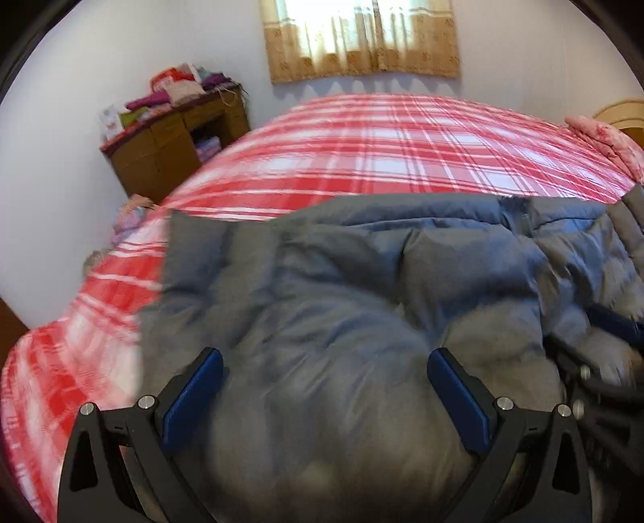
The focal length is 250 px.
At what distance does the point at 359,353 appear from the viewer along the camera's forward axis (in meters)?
0.10

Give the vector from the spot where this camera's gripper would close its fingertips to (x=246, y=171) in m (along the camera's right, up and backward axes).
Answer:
(-0.120, 0.199, -0.218)

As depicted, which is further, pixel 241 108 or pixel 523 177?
pixel 241 108

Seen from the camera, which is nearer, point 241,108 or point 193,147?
point 193,147

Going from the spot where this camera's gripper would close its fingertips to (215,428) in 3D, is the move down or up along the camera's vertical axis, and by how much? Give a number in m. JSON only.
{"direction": "down", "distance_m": 0.026}

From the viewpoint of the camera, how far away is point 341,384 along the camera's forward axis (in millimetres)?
93

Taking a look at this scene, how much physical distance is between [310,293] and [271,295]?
19mm

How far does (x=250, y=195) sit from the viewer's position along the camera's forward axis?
0.930 feet

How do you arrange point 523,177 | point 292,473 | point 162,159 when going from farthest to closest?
point 162,159 > point 523,177 > point 292,473

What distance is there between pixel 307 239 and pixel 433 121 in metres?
0.55

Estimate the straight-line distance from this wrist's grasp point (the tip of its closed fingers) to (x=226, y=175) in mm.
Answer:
341

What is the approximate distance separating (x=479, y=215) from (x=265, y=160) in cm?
34.4

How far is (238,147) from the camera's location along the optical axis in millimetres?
483

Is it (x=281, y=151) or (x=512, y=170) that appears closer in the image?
(x=512, y=170)

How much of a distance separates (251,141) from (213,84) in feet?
5.67

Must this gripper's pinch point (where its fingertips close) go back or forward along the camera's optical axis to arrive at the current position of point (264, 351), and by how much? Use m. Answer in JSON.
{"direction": "back", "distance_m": 0.026}

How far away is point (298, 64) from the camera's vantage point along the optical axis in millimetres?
1433

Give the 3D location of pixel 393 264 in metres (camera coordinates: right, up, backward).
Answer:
(0.034, 0.006, -0.119)

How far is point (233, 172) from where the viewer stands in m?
0.36

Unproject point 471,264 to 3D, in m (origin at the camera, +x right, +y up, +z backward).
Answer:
(0.073, 0.006, -0.106)

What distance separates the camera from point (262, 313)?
0.12 metres

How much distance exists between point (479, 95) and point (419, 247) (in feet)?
7.17

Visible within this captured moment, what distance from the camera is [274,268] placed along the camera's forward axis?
125mm

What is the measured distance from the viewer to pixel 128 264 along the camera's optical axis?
9.08 inches

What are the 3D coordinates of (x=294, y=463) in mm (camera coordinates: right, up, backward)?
(-11, -72, -74)

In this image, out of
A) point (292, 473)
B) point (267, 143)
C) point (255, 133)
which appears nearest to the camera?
point (292, 473)

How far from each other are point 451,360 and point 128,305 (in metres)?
0.26
